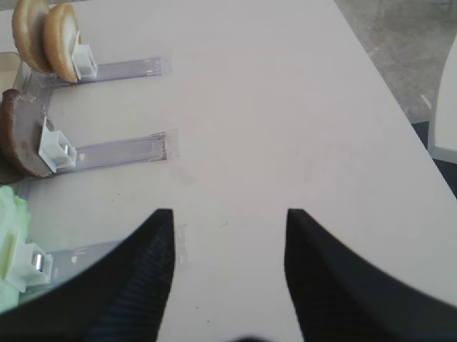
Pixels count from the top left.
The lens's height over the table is 317 mm.
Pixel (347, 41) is 0 mm above the table.
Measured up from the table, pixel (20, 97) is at 90 mm.
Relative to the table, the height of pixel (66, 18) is 79 mm.
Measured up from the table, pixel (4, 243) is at 69 mm.
